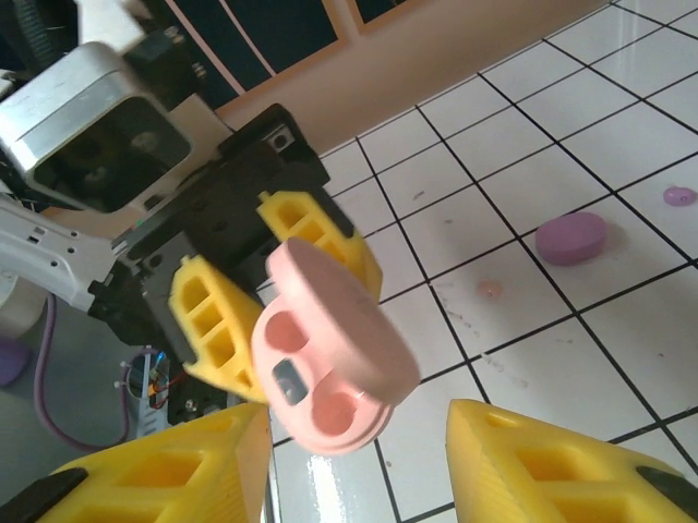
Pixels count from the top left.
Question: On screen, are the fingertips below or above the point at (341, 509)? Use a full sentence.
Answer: The fingertips appear above the point at (341, 509) in the shot.

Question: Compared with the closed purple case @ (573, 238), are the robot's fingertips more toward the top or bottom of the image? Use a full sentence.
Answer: The robot's fingertips are nearer the bottom of the image than the closed purple case @ (573, 238).

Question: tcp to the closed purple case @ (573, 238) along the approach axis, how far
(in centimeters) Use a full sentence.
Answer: Looking down the gripper's axis, the fingertips are behind the closed purple case by 28.5 centimetres.

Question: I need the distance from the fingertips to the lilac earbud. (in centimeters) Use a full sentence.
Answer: Distance from the claw tips to the lilac earbud is estimated at 41.7 centimetres.

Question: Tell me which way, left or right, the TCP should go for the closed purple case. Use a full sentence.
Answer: In this image, the closed purple case sits on the gripper's right.

